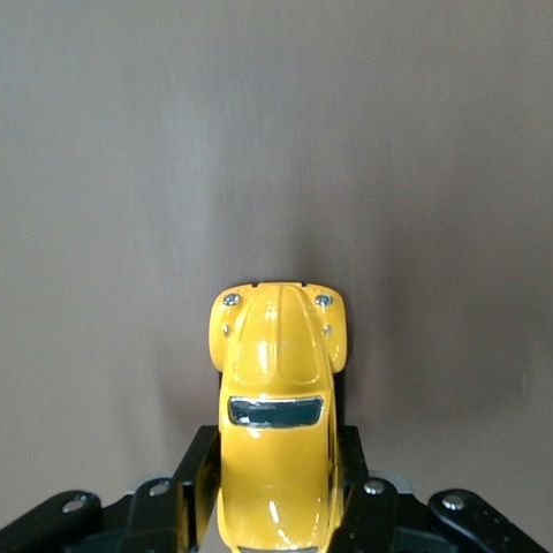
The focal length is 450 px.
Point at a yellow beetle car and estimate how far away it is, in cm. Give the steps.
Pixel: (277, 333)
Endpoints: (219, 417), (335, 417)
Apparent size = 335 - 219 = 116 px
Physical size ≈ 3.6 cm
Depth = focal length × physical size / apparent size = 450 × 3.6 / 116 = 14.0 cm
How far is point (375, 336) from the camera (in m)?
0.159
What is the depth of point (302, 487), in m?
0.135
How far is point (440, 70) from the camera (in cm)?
14.9
